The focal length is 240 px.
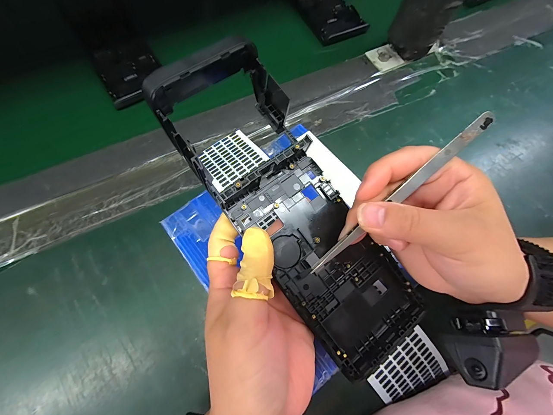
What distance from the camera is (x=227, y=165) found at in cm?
26.1

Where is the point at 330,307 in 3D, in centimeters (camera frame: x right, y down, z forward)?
(3.5, 6.6, 15.9)

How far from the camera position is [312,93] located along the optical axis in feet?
1.027

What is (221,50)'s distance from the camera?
0.141 meters

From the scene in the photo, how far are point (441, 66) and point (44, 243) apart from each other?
0.524m

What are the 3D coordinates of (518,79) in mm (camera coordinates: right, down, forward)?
(340, -180, 339)

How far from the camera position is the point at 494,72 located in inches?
13.41

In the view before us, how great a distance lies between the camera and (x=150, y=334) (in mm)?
213

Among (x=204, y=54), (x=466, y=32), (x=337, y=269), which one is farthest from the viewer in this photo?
(x=466, y=32)

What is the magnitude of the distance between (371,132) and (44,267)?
37.2 centimetres

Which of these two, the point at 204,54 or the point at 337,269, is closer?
the point at 204,54

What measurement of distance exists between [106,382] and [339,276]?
0.210 m

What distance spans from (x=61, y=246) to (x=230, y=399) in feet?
0.731

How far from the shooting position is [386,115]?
1.005 feet

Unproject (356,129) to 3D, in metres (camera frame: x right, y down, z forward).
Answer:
(0.098, -0.095, 0.295)

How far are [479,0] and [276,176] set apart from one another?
492 millimetres

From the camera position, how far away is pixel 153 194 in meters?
0.254

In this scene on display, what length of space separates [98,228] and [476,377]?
0.321 metres

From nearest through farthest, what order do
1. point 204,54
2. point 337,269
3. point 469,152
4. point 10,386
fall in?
point 204,54, point 337,269, point 10,386, point 469,152

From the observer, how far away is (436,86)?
328 millimetres

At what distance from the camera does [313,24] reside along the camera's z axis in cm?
35.8

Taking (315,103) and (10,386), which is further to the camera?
(315,103)

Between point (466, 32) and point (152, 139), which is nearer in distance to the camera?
point (152, 139)
